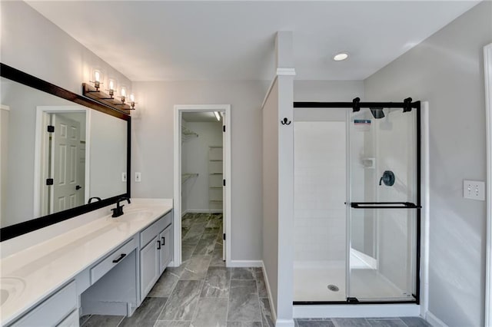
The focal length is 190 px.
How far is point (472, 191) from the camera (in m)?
1.344
